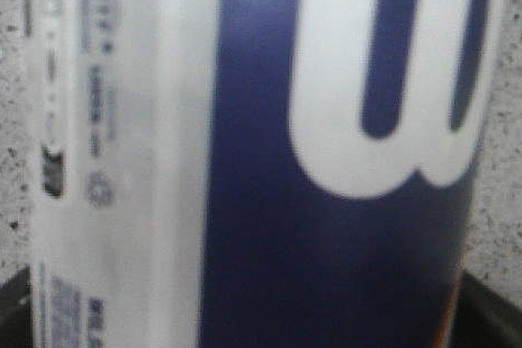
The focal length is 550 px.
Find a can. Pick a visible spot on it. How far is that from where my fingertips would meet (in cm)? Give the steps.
Where the fingertips would meet: at (251, 294), depth ~ 11.7 cm
Can: at (261, 60), depth ~ 6.0 cm
Forward = object depth - fingertip depth = 6.0 - 11.7 = -5.7 cm
Right of the fingertips ~ 0.0 cm
Down from the fingertips ~ -4.1 cm
Straight-line distance = sqrt(forward**2 + right**2 + down**2) = sqrt((-5.7)**2 + 0.0**2 + (-4.1)**2) = 7.0 cm
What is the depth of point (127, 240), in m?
0.066
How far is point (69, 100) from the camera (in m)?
0.067
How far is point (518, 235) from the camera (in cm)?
15.6
